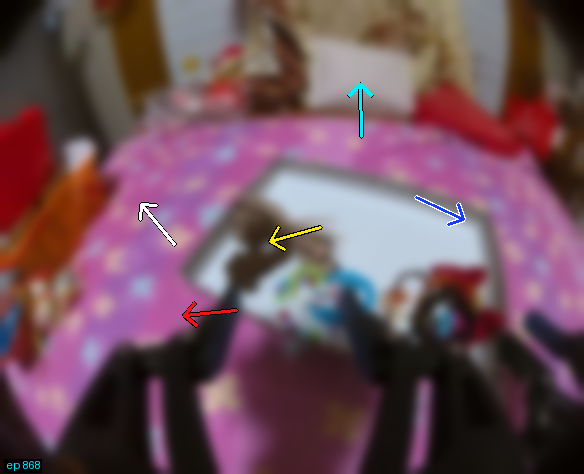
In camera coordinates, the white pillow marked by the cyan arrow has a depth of 62.9 cm.
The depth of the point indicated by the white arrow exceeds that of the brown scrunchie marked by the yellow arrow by 10.4 cm.
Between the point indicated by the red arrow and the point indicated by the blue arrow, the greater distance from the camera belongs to the point indicated by the blue arrow.
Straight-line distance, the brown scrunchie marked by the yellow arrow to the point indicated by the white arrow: 28.6 cm.
